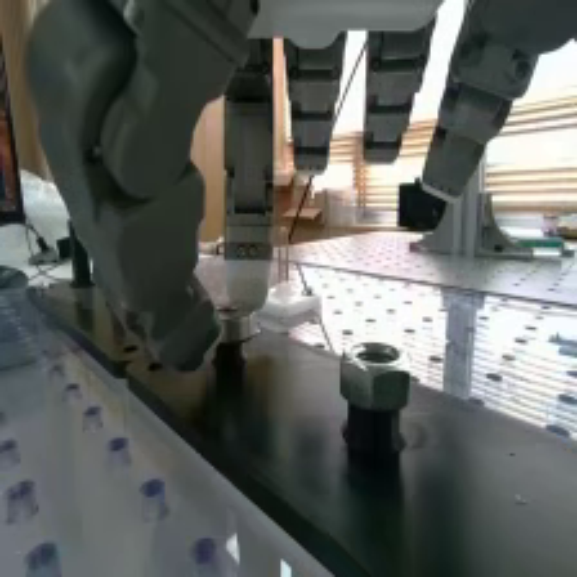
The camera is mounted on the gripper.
the hex nut measured width: 18 mm
the bearing to the hex nut dist: 65 mm
